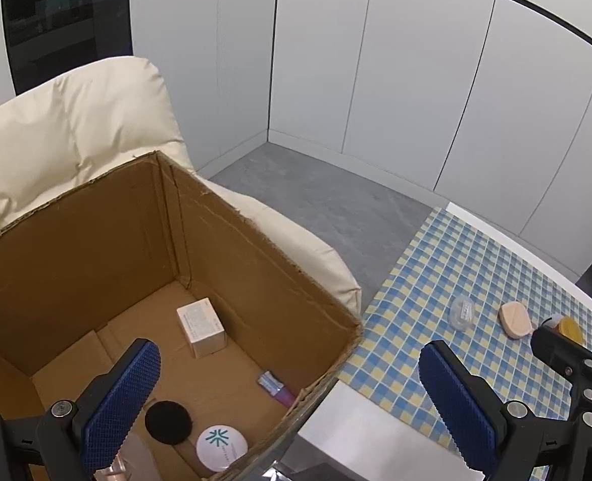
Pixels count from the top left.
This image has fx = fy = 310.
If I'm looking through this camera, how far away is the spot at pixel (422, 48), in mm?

Roughly 953 mm.

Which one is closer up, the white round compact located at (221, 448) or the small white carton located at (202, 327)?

The white round compact.

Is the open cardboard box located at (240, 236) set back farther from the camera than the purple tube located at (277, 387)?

No.

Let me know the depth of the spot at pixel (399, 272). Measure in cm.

Roughly 45.0 cm.

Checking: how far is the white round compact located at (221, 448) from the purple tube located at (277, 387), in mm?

Roughly 100 mm.

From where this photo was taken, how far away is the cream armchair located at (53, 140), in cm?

Roughly 34.9 cm.

